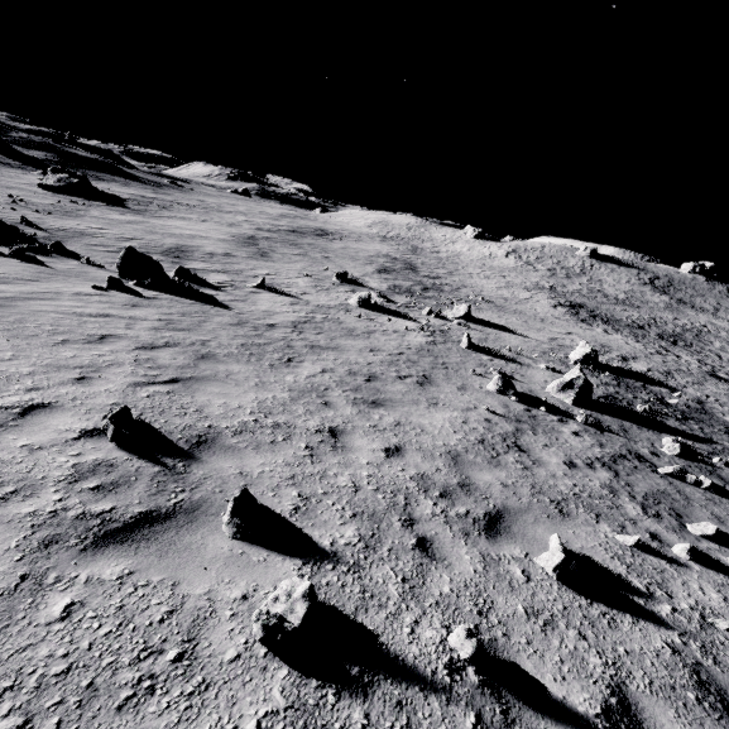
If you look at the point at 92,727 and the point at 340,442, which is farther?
the point at 340,442

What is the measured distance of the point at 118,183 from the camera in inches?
2784

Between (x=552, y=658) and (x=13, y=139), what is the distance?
354ft

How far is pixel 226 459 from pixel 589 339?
29.7m

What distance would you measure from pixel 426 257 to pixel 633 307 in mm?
28213

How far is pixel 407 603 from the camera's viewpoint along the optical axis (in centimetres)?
347

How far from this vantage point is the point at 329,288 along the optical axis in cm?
2526

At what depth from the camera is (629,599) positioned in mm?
4351

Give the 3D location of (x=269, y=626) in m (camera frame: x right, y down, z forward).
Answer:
(-0.66, 1.81, 2.73)

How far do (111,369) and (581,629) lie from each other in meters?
7.72

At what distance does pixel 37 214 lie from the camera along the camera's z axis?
28.0 metres

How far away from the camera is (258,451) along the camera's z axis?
547 centimetres

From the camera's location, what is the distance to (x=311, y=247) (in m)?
46.0

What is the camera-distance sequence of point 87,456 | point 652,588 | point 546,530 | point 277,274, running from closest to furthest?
point 87,456 < point 652,588 < point 546,530 < point 277,274

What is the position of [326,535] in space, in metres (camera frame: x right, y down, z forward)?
(-0.39, 1.76, 4.10)

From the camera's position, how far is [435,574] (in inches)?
155

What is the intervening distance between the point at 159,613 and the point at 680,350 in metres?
42.7

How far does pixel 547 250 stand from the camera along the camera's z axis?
249 feet

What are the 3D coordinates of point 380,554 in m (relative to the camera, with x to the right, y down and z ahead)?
(0.16, 1.92, 4.03)

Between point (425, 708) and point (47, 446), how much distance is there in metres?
4.51

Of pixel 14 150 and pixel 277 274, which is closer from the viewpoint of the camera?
pixel 277 274

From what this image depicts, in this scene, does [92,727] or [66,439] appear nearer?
[92,727]

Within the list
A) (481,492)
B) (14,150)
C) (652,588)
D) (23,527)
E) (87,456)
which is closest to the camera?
(23,527)
